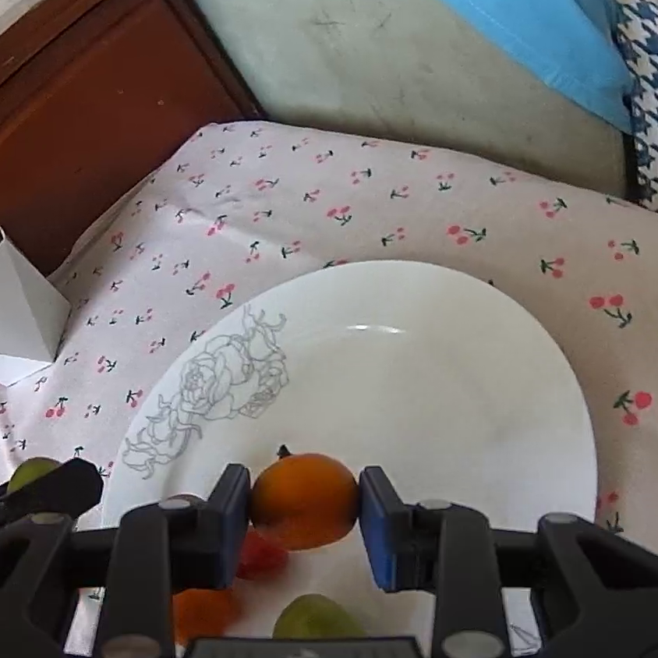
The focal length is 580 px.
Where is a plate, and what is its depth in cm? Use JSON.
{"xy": [410, 369], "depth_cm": 22.8}
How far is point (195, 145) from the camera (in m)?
0.453
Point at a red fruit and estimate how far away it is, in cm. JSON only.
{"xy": [263, 559], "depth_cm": 19.9}
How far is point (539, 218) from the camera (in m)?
0.242
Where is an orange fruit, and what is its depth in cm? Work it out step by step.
Location: (306, 499)
Edge pixels: (294, 550), (316, 453)
Span in the image = √((316 - 294)² + (550 - 453)²) = 99 px
Actual span ≈ 2.4 cm
Depth = focal length · actual span / span in the image = 580 · 2.4 / 99 = 14.1 cm
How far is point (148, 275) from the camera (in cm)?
37.8
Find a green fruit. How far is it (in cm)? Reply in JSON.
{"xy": [310, 615], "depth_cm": 16.8}
